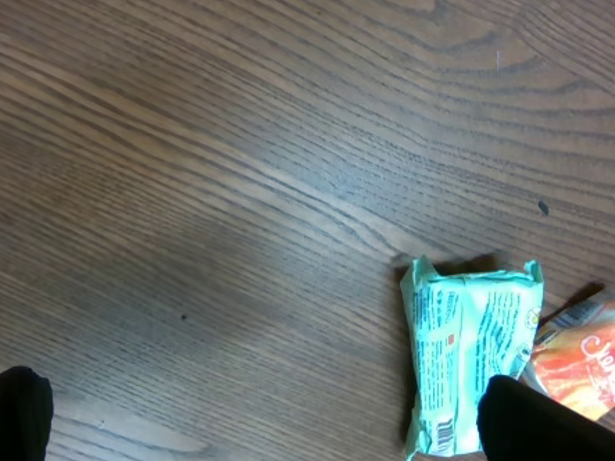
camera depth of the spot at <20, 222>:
9.0in.
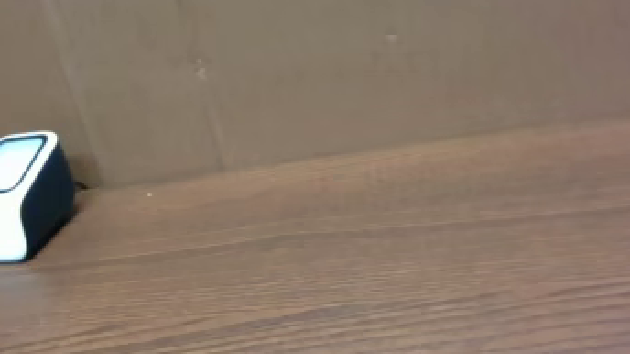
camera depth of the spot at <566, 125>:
23.6in.
